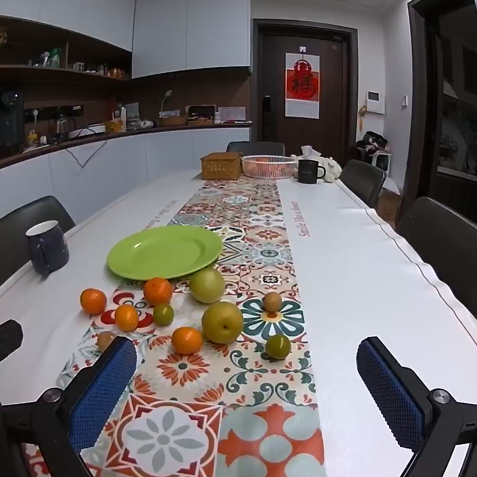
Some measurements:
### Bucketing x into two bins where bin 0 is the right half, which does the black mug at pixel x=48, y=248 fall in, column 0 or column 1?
column 1

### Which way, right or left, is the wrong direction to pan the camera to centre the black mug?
right

